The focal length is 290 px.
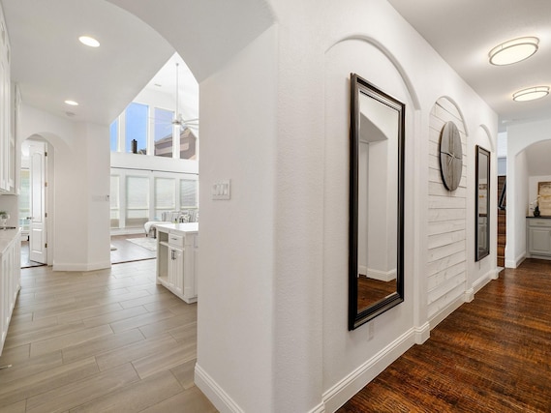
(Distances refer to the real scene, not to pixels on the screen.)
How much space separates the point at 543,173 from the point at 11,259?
958 cm

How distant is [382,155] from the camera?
7.09 ft

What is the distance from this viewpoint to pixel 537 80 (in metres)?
3.45

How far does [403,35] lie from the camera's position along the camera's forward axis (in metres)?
2.34

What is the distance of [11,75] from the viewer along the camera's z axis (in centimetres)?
337

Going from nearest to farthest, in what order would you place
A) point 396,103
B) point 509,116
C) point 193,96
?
point 396,103, point 509,116, point 193,96

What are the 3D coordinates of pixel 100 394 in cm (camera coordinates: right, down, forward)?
(-113, 121, 189)

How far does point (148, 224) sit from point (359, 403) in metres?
8.33

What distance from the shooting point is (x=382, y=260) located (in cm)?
217

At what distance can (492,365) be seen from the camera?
2.24 m

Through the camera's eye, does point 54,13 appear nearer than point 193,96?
Yes

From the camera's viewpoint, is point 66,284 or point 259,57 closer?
point 259,57

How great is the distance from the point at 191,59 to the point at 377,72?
1.31 meters

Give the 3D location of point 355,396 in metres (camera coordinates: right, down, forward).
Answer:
(0.52, 1.23, 1.88)

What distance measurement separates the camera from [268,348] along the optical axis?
1427mm

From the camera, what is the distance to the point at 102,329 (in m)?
2.82

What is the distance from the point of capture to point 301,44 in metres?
1.49

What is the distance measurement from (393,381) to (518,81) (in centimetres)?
375

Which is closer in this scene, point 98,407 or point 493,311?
point 98,407

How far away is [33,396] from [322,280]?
2.00 meters

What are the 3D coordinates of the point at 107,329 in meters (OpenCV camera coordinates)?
(-1.61, 1.19, 2.82)

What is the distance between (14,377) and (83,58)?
9.44 feet

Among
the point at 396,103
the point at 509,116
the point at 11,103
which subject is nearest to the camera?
the point at 396,103
